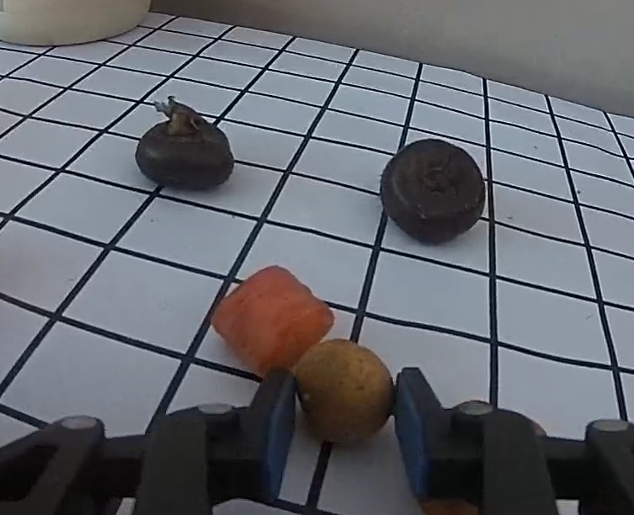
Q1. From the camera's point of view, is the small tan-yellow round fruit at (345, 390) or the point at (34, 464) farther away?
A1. the small tan-yellow round fruit at (345, 390)

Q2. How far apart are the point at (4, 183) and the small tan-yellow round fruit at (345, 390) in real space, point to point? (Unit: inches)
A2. 7.4 inches

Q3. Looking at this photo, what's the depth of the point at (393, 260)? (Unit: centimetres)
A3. 24.4 centimetres

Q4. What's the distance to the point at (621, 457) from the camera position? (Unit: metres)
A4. 0.077 metres

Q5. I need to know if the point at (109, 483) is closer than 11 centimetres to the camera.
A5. yep

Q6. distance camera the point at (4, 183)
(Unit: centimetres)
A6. 24.8 centimetres

